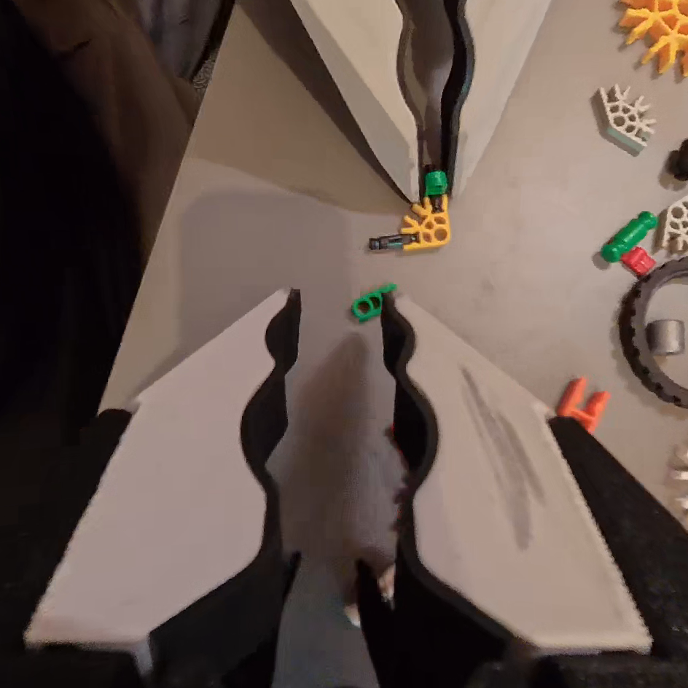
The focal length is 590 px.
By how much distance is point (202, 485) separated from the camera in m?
0.081

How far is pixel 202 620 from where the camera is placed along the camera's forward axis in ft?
0.212

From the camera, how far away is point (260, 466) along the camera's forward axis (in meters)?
0.084

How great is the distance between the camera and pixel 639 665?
0.197 ft

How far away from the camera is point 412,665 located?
0.153 meters

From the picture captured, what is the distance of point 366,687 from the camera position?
0.511ft

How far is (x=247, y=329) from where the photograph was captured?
117 millimetres

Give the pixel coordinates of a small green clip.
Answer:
(371, 303)

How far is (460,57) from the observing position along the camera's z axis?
0.477ft
